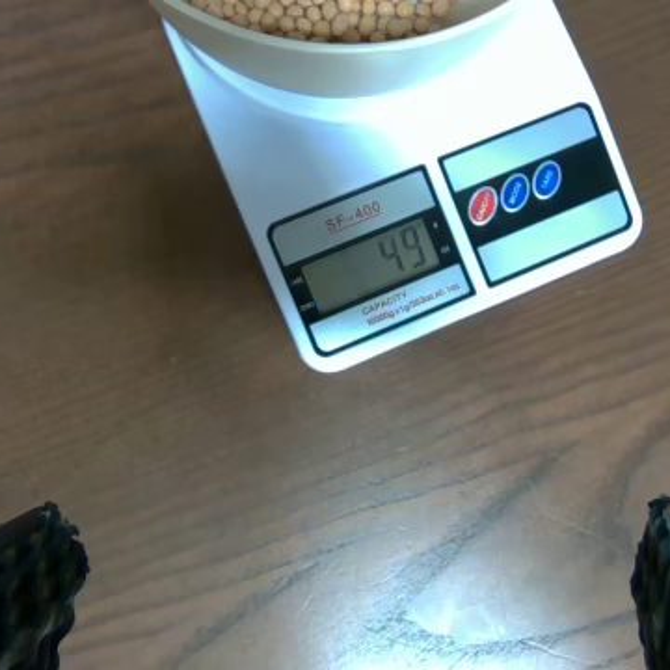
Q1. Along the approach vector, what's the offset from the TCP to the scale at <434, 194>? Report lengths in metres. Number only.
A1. 0.167

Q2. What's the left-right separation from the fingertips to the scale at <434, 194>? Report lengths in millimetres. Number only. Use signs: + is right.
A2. +29

